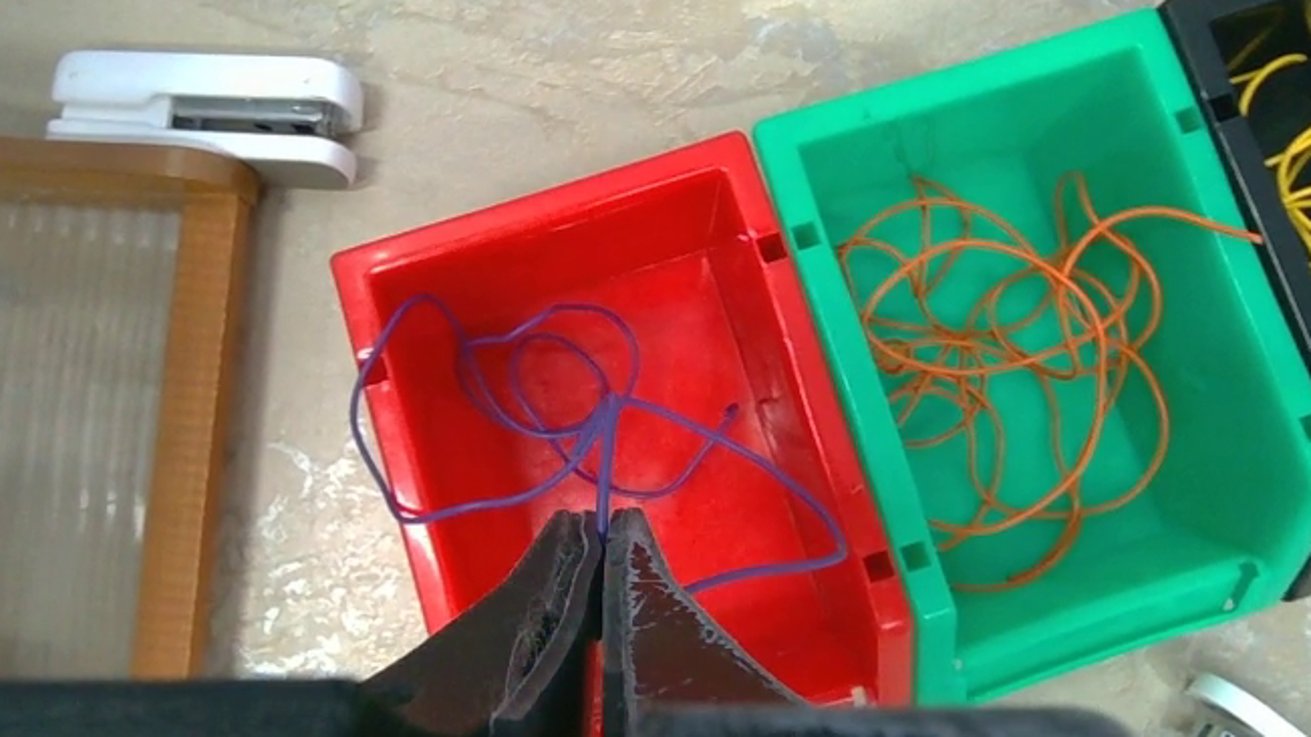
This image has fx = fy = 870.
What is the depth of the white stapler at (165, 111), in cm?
29.0
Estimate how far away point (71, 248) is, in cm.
31.5
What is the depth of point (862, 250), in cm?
30.6
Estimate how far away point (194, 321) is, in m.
0.288
